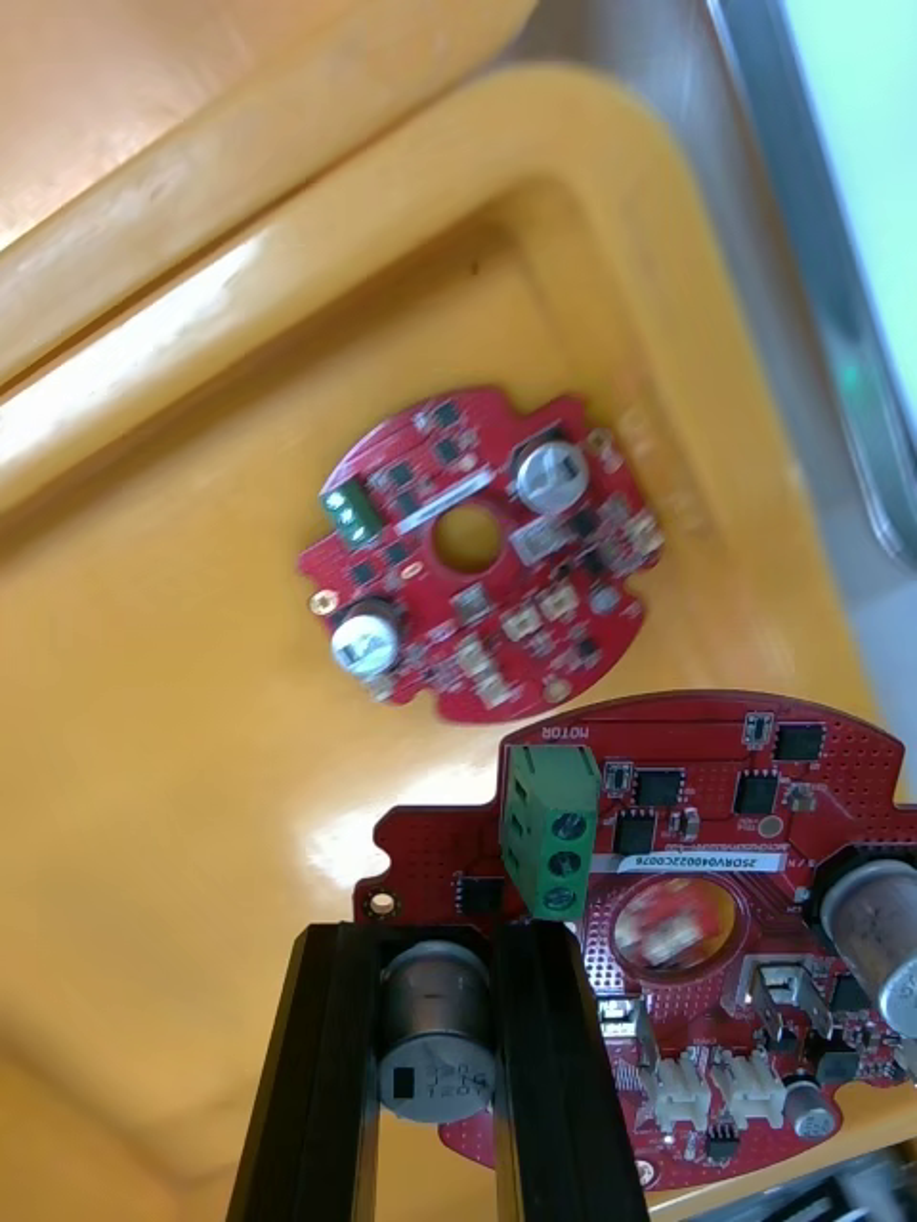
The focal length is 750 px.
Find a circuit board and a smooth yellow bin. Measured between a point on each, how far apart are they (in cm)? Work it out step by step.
Circuit board: at (554, 600), depth ≈ 19.9 cm
Smooth yellow bin: at (176, 753), depth ≈ 23.1 cm
Offset across the image ≈ 12.1 cm
Depth offset = 23.1 − 19.9 = 3.2 cm
Distance = √(offset across the image² + depth offset²) = √(12.1² + 3.2²) = 12.5 cm
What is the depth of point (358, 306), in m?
0.179
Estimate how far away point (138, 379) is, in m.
0.123
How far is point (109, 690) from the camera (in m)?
0.221
